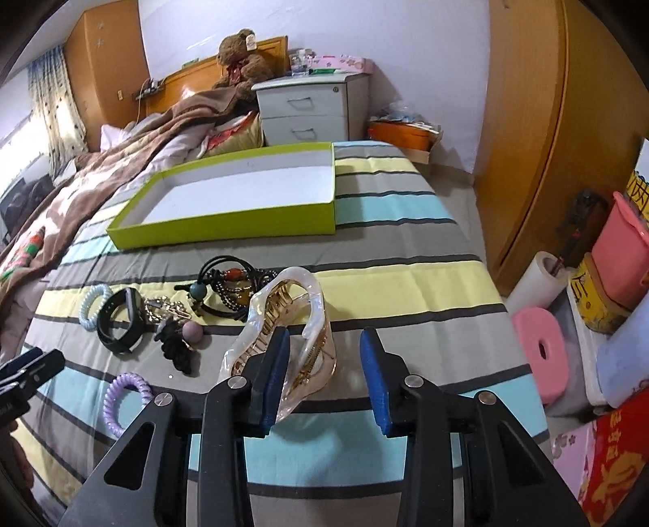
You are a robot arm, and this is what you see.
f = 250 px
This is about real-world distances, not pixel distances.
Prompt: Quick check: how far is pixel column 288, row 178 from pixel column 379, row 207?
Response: 126 millimetres

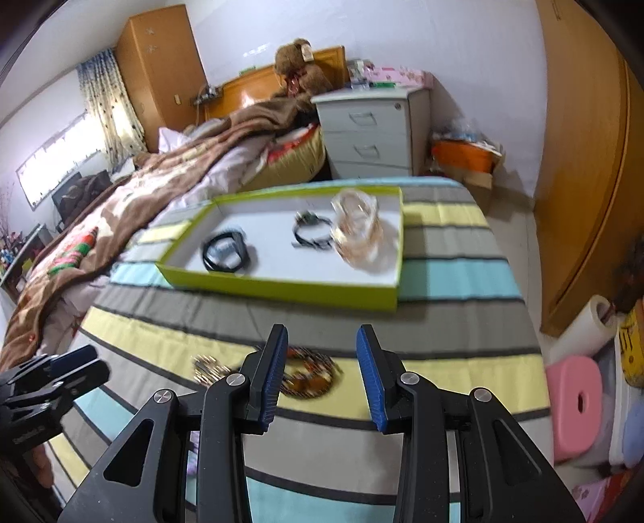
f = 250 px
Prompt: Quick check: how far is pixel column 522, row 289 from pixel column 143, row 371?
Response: 1048 millimetres

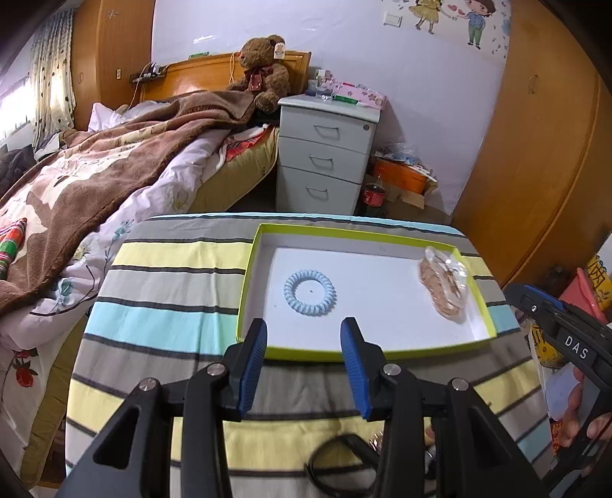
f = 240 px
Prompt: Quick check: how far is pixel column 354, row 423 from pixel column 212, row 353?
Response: 139 millimetres

